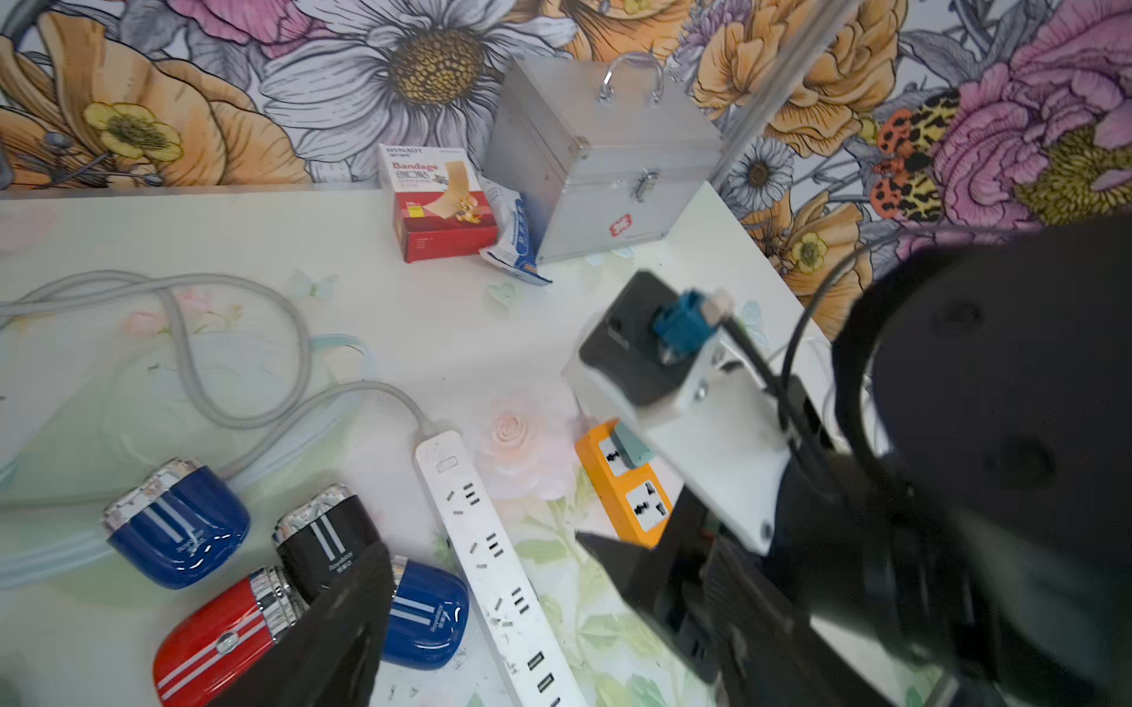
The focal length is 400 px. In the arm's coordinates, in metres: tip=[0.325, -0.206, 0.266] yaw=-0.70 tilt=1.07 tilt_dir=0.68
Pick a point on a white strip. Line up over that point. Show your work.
White strip: pixel (465, 489)
Spot straight below the gripper: (447, 596)
Offset right in the picture ≈ 0.006 m
Offset up in the picture ≈ 0.070 m
Picture right, in the arm's axes = (cos(yaw), sin(yaw)) = (cos(-0.70), sin(-0.70)) = (0.765, -0.644)
Picture up, in the arm's axes = (-sin(yaw), cos(yaw)) = (0.644, 0.765)
Move = offset right * picture right + offset up * picture up = 0.006 * (0.765, -0.644) + 0.070 * (0.644, 0.765) = (0.050, 0.050) m
Target = tip + move = (0.325, -0.206) + (0.050, 0.050) = (0.375, -0.156) m
Length of the move = sqrt(0.050^2 + 0.050^2) = 0.071 m
Lined up to begin with (within 0.02 m)? 0.071 >= 0.02, so no
